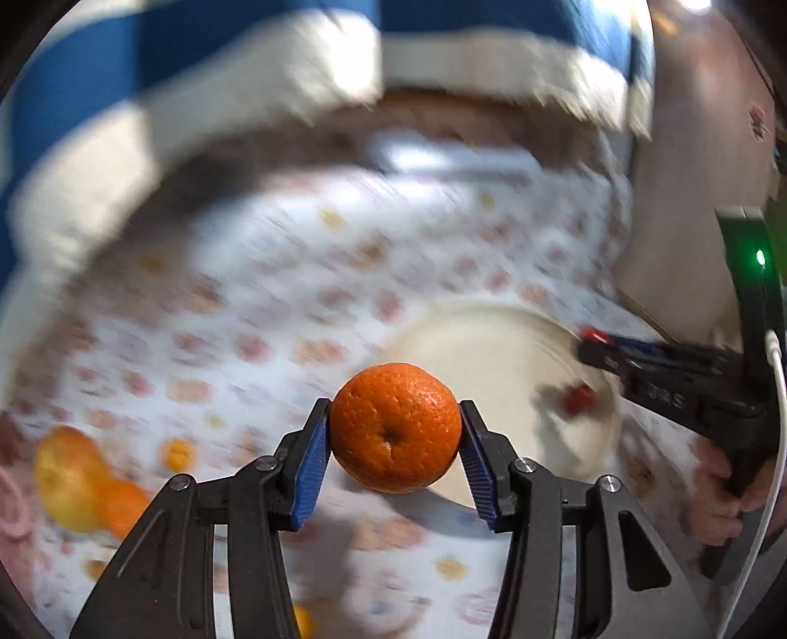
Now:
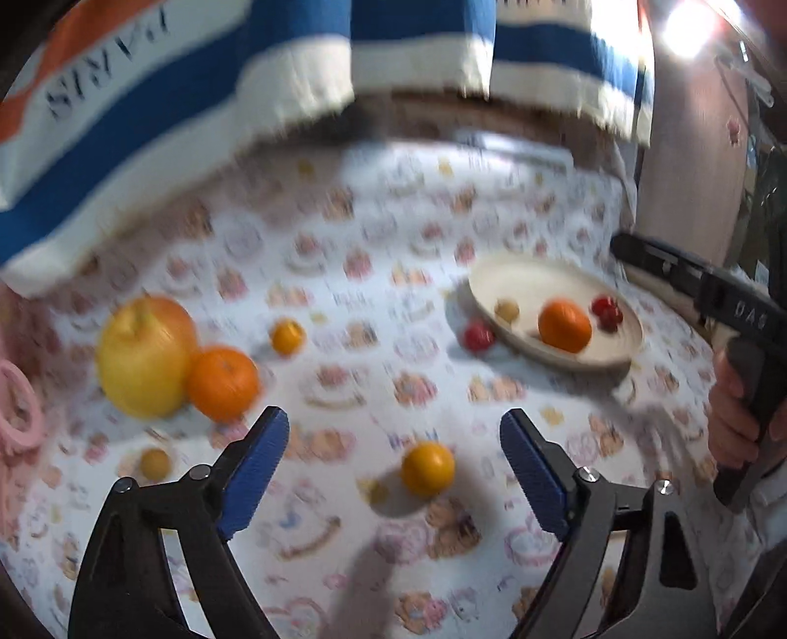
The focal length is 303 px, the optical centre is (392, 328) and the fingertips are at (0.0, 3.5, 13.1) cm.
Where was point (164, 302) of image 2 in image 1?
[70, 437]
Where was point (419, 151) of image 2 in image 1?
[290, 204]
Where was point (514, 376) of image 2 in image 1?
[413, 517]
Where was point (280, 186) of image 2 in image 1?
[137, 290]
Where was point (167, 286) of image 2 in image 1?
[83, 389]
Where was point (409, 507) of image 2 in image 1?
out of view
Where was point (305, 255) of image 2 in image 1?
[192, 351]
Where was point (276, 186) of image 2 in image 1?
[133, 291]
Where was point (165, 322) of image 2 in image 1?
[71, 462]
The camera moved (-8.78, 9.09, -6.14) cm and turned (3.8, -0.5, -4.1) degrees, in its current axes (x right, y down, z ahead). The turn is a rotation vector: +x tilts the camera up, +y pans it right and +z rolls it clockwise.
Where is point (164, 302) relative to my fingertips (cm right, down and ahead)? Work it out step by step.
Match in image 1: (70, 437)
Lens distortion: too large to triangulate
Estimated depth ≈ 16.6 cm
Right of the camera ≈ -15.9 cm
Down from the camera ≈ -1.8 cm
Offset = (right, down, depth) - fingertips = (-15.9, -1.8, 16.6) - (0.0, 3.5, 13.1) = (-15.9, -5.3, 3.5) cm
Between the fingers? no
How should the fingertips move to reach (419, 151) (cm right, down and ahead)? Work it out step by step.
Match in image 1: (290, 204)
Lens distortion: too large to triangulate
Estimated depth ≈ 25.3 cm
Right of the camera ≈ 2.6 cm
Down from the camera ≈ -16.9 cm
Offset = (right, down, depth) - fingertips = (2.6, -16.9, 25.3) - (0.0, 3.5, 13.1) = (2.6, -20.4, 12.2) cm
Between the fingers? no
